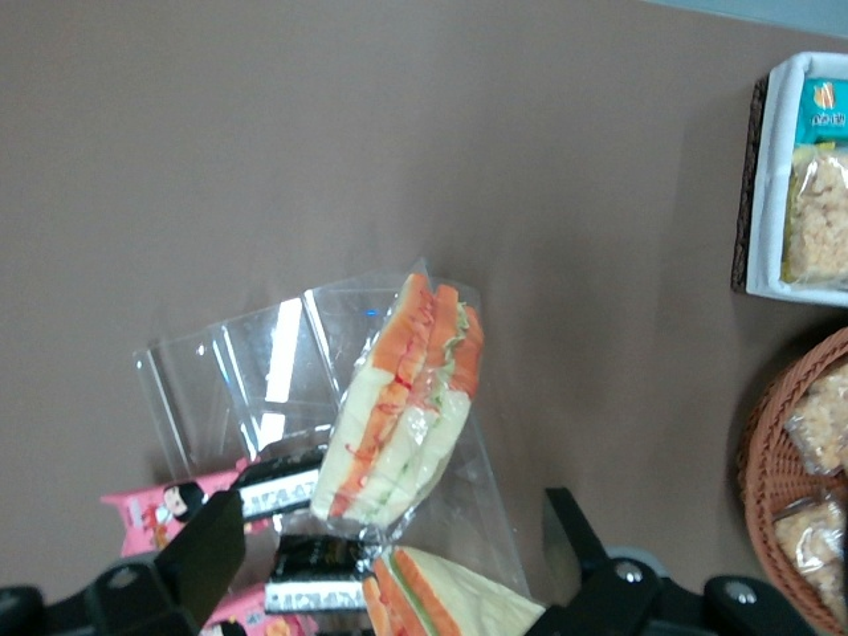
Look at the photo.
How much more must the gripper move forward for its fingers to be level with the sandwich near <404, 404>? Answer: 5.5 cm ahead.
